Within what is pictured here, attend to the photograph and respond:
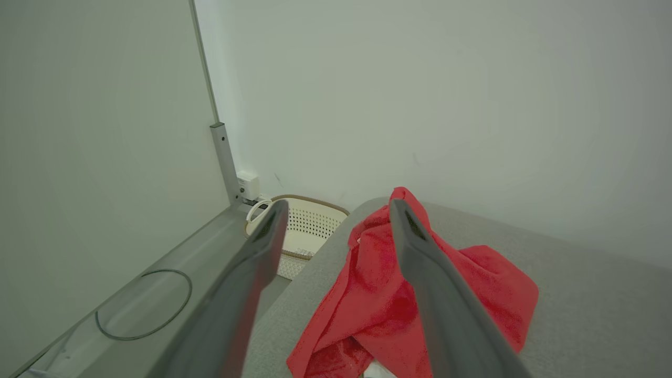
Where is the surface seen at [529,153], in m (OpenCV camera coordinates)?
(0.371, -0.052, 0.474)

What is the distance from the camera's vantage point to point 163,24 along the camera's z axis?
22.74 inches

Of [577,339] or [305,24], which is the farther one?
[305,24]

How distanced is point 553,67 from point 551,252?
0.994 ft

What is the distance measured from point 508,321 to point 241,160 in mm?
842

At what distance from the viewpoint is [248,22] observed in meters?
0.648

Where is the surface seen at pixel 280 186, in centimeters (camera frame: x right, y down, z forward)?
(-17.6, 1.9, 85.8)

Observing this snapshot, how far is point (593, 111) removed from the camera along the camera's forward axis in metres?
0.401

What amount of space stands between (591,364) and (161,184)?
809mm

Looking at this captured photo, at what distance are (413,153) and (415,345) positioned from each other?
0.449 metres

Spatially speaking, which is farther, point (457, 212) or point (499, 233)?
point (457, 212)

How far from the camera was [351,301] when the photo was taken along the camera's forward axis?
0.258m

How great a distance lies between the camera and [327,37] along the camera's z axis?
568mm

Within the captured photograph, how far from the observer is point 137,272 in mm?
622

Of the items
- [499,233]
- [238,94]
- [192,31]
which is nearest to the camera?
[499,233]

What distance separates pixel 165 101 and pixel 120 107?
0.103 m

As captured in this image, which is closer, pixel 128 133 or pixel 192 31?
pixel 128 133

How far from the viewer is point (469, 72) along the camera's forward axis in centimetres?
46.8

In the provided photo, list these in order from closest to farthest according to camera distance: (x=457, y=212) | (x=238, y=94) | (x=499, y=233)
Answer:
(x=499, y=233) → (x=457, y=212) → (x=238, y=94)

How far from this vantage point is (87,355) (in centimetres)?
54.0

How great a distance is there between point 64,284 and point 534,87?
959 millimetres

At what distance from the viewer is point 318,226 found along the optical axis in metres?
0.816

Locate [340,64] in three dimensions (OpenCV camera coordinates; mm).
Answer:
(17, -264, 582)
